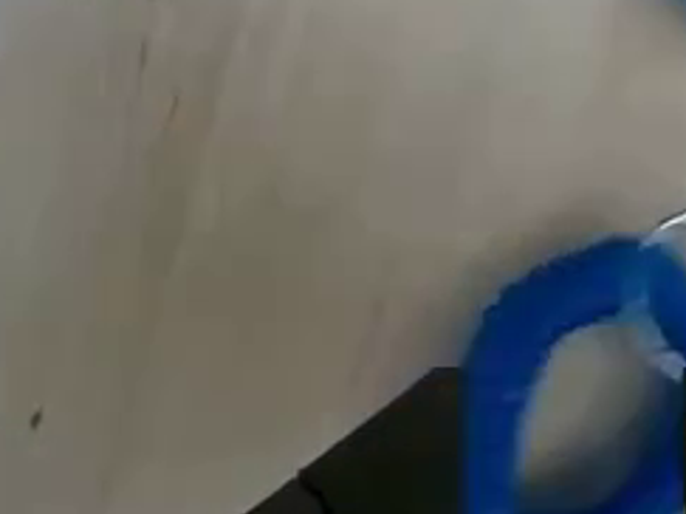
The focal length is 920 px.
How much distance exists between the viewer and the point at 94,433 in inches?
4.67

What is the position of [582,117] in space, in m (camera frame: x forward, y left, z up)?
(0.124, -0.033, 0.019)

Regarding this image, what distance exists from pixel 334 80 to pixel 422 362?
40 millimetres

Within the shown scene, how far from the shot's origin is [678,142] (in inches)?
5.03

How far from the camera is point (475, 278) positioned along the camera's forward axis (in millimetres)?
125

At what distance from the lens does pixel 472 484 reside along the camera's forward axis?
12.2 cm

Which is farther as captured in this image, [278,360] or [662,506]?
[278,360]

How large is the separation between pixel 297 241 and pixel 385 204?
1.2cm

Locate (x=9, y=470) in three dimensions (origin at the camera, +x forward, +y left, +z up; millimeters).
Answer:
(117, 40, -26)

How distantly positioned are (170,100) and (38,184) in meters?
0.018

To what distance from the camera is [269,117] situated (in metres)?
0.116

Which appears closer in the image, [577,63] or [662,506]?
[662,506]

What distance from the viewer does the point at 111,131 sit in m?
0.113

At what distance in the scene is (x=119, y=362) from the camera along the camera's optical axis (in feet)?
0.386

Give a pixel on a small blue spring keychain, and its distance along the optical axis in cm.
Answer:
(549, 425), 13.1 cm

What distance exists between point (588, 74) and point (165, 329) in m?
0.066

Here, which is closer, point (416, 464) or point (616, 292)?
point (416, 464)

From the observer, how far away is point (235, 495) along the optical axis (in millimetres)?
124
